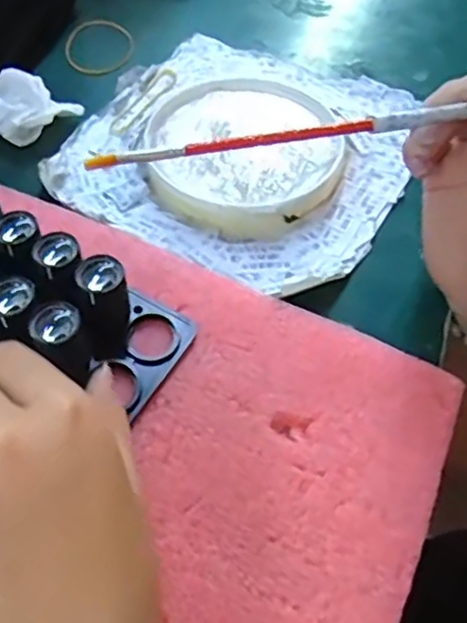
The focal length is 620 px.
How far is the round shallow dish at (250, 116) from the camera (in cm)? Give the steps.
Edges: (143, 167), (346, 167)
Real size ≈ 12.5 cm
Size in pixels = 346 - 143 = 203 px
Depth = focal length × real size / size in pixels = 620 × 12.5 / 203 = 38.2 cm
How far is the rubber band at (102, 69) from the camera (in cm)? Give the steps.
Edges: (63, 48), (134, 48)
Real size ≈ 5.7 cm
Size in pixels = 134 - 63 = 71 px
Depth = focal length × real size / size in pixels = 620 × 5.7 / 71 = 49.8 cm
